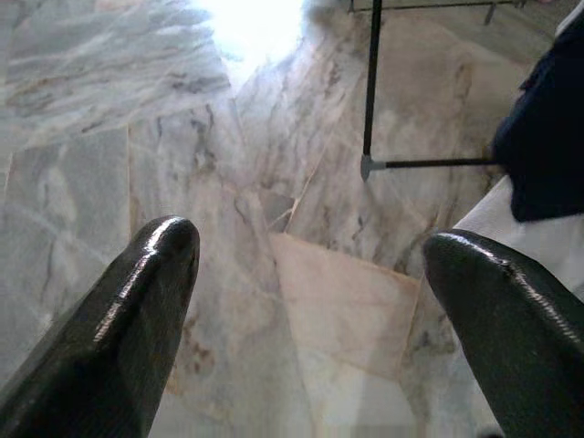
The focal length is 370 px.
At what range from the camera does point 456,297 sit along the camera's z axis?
0.292 feet

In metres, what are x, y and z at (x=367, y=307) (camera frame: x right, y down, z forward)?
(0.138, 0.174, 0.751)

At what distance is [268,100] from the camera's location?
1.037 meters

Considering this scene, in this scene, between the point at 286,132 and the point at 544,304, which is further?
the point at 286,132

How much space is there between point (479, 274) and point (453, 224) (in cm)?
81.3

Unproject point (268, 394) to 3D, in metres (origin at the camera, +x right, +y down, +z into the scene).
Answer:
(-0.056, 0.316, 0.674)

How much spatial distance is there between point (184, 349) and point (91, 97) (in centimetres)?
80.7

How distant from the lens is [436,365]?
69.2cm

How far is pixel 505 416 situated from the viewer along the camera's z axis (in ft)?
0.233

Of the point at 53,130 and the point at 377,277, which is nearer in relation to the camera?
the point at 377,277

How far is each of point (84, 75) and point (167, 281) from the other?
1306mm

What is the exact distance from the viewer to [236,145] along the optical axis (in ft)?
3.156

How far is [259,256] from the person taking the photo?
0.811 metres

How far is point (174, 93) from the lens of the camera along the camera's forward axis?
1.067m

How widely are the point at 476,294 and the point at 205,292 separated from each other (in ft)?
2.435

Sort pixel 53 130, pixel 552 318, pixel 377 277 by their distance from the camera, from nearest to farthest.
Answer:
pixel 552 318
pixel 377 277
pixel 53 130

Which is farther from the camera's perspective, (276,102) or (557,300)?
(276,102)

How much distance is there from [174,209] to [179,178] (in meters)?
0.089

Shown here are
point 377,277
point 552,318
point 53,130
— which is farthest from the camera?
point 53,130

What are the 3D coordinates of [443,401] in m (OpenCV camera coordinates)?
(0.257, 0.322, 0.662)

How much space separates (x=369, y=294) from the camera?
763 millimetres

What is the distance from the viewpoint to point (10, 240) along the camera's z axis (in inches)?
33.38

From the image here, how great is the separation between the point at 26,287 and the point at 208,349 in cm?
43.6
